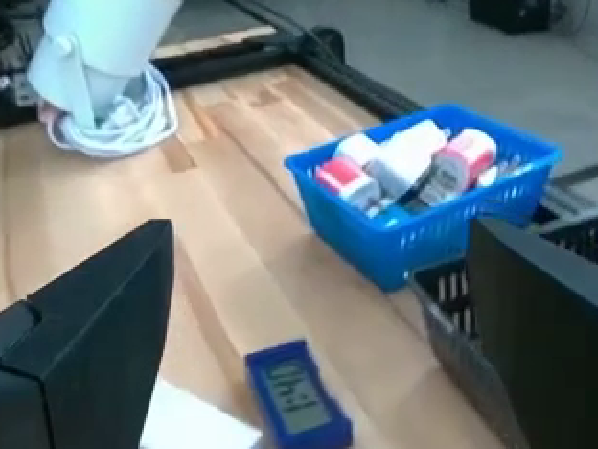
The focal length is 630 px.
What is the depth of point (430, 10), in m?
4.107
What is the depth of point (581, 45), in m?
3.254
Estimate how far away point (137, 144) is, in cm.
59.2
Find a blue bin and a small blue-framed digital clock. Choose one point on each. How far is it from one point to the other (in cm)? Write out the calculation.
Blue bin: pixel (386, 252), depth: about 35.9 cm
Small blue-framed digital clock: pixel (309, 426), depth: about 28.9 cm
Gap across the image: about 8.4 cm
Depth gap = 35.9 - 28.9 = 7.0 cm
Distance = sqrt(gap across the image^2 + depth gap^2) = sqrt(8.4^2 + 7.0^2) = 10.9 cm
